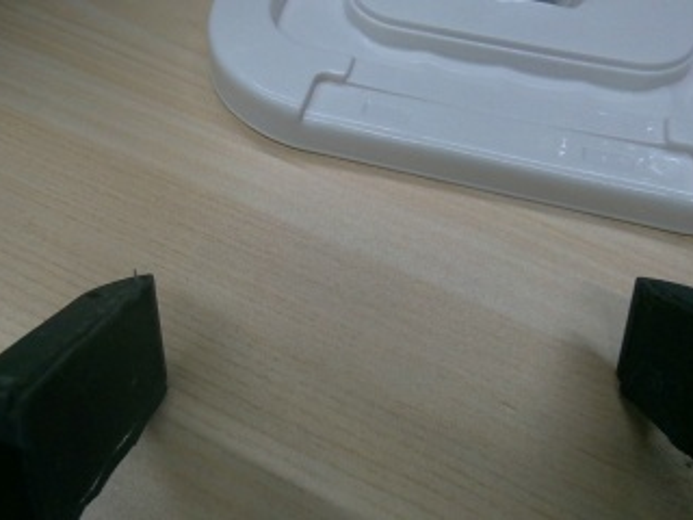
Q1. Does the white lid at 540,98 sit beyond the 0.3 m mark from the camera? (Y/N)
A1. N

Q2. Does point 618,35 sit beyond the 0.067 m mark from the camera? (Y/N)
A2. Y

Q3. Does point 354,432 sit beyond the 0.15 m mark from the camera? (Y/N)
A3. N

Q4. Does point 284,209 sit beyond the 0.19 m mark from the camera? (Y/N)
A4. N

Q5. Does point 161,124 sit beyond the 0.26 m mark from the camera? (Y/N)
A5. N

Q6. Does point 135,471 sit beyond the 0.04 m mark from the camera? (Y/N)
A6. Y

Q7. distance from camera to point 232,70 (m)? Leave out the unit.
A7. 0.119

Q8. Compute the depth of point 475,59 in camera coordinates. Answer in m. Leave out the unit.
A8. 0.126

